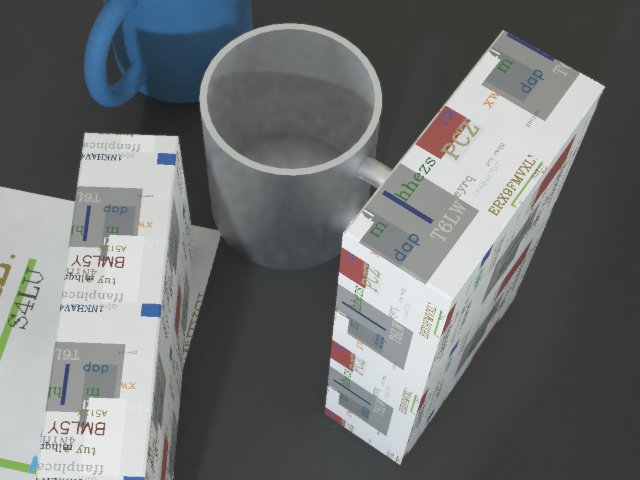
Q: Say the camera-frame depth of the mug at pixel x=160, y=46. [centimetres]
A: approximately 54.5 cm
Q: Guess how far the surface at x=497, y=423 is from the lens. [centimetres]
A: approximately 51.4 cm
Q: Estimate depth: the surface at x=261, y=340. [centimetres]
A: approximately 52.8 cm
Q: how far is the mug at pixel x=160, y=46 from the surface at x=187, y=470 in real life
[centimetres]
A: approximately 19.6 cm
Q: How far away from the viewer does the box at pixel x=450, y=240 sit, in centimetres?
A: approximately 35.9 cm
